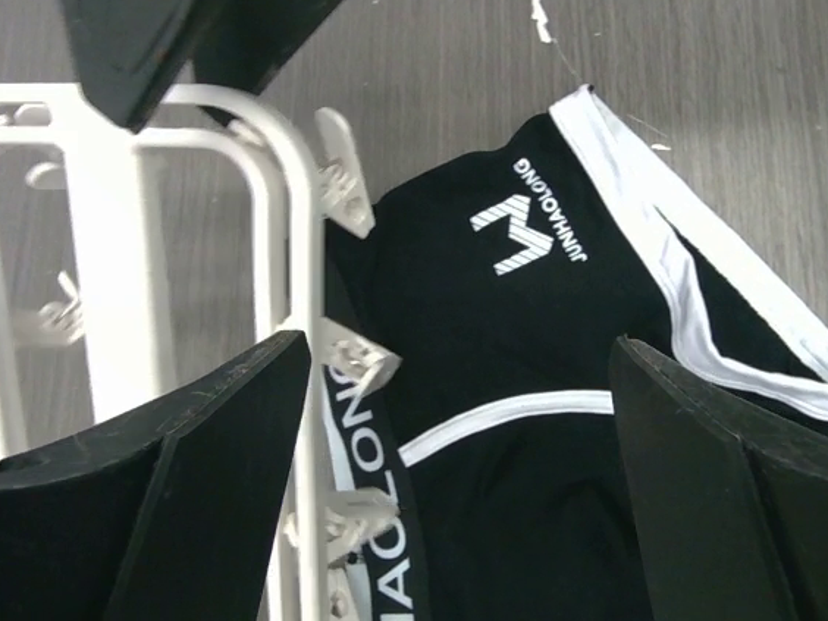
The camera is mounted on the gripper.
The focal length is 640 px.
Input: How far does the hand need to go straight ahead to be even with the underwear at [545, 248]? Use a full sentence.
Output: The gripper's remaining advance to be level with the underwear at [545, 248] is 11.1 cm.
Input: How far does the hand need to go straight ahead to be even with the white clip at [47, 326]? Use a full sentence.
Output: The gripper's remaining advance to be level with the white clip at [47, 326] is 5.0 cm.
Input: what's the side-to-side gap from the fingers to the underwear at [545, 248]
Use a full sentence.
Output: To be in line with the underwear at [545, 248], the fingertips should slide 3.9 cm right.
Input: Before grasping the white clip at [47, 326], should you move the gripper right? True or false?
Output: False
